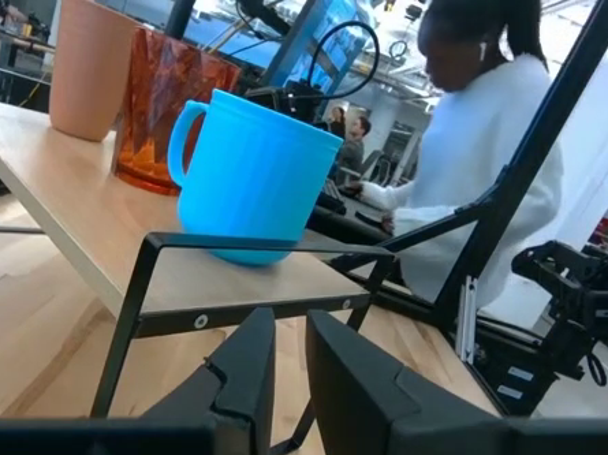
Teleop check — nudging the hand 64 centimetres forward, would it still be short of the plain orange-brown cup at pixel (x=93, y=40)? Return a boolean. false
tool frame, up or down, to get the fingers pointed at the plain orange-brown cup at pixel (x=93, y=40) up
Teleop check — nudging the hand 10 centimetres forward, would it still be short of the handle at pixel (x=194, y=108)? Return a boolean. true
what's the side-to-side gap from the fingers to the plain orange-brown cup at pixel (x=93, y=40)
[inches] 6.2 inches to the left
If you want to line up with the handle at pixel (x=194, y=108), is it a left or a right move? left
